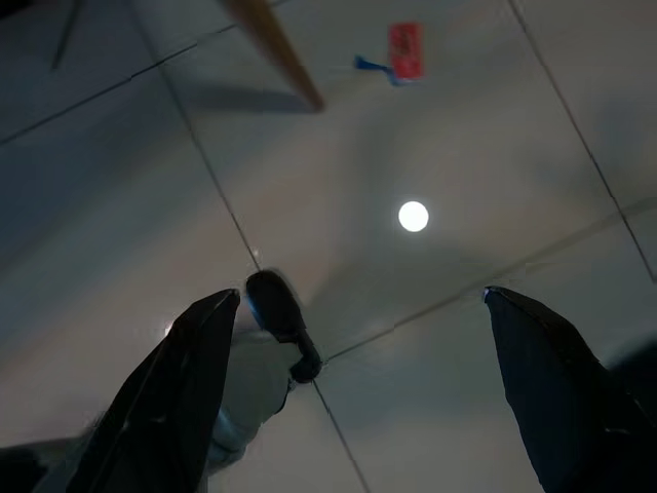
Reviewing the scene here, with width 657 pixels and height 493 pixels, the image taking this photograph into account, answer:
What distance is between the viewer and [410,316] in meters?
0.688

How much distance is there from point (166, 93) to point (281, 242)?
1.102 ft

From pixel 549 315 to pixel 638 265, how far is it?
0.737 m

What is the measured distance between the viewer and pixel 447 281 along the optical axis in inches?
27.06

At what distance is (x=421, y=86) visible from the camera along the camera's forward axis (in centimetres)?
69.2

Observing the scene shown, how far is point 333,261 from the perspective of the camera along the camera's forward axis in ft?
2.289

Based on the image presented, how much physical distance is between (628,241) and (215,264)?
2.256ft

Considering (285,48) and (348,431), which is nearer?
(285,48)

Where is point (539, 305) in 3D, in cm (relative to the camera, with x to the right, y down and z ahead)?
(4.9, 1.5, 9.5)

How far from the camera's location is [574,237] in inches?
27.14

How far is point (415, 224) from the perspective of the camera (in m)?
0.688

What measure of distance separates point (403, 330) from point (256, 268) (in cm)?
26.9

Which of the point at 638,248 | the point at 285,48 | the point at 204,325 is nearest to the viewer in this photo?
the point at 204,325

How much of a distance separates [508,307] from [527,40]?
0.749 meters

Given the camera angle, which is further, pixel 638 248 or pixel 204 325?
pixel 638 248

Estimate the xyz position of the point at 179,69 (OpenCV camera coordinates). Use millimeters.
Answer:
(-261, -303, 725)

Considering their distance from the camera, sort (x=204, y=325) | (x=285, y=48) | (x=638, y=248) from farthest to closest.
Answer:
(x=638, y=248), (x=285, y=48), (x=204, y=325)

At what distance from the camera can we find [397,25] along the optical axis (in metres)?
0.689

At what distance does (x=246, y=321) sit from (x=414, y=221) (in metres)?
0.329

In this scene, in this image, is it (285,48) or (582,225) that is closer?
(285,48)

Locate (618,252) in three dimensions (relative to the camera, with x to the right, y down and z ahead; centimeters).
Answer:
(47.4, 1.7, 66.9)

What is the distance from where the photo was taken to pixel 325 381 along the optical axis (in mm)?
693

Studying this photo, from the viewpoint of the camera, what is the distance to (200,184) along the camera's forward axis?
2.360 feet
